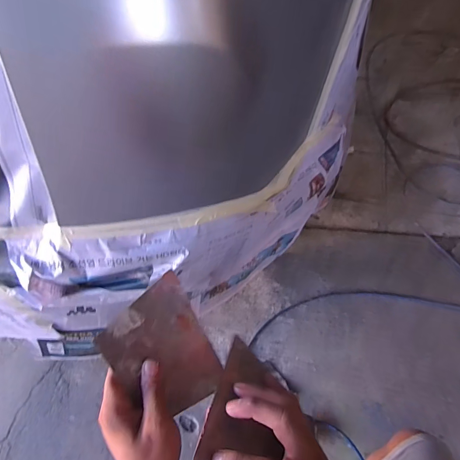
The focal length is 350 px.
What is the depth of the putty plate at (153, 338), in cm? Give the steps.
Endpoints: (132, 303), (195, 404)
Real size ~ 12.0 cm
Apparent size = sqrt((195 - 132)**2 + (404 - 303)**2) = 119 px
Depth = focal length * real size / apparent size = 350 * 12.0 / 119 = 35.3 cm
